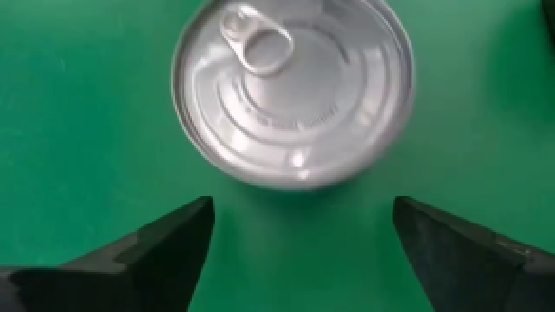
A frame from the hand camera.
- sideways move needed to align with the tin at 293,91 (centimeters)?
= left 0.6
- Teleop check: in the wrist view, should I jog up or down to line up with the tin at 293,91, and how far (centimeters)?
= up 4.5
